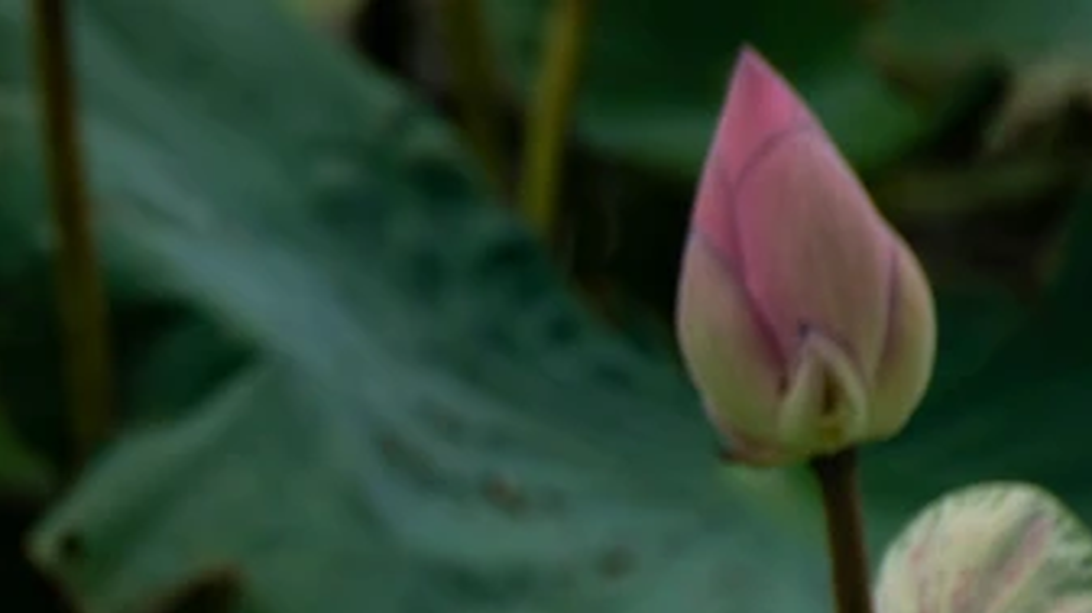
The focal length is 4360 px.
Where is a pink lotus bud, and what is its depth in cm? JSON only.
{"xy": [795, 287], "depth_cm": 114.1}
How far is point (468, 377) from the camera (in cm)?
216.1
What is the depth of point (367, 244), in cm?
221.8
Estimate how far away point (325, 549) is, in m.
1.896
